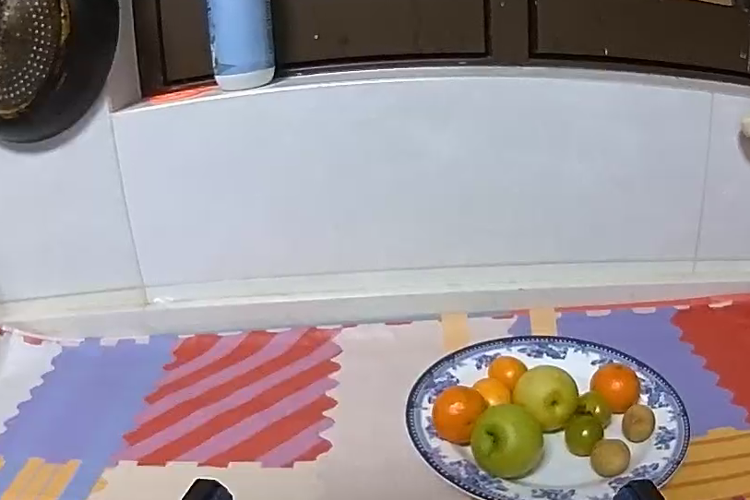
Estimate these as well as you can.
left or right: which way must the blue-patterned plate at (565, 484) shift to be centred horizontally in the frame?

left

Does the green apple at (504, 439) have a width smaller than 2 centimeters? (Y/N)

N

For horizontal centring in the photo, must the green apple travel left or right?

left

